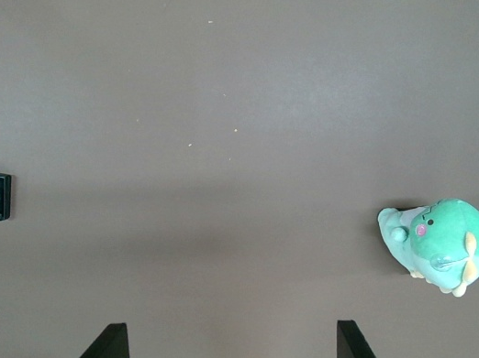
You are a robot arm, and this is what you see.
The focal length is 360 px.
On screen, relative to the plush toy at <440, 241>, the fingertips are lower.
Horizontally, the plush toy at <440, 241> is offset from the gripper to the right.
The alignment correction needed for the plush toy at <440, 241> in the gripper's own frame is 25.4 centimetres to the right and 3.0 centimetres down.
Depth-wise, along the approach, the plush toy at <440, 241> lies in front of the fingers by 29.3 centimetres.
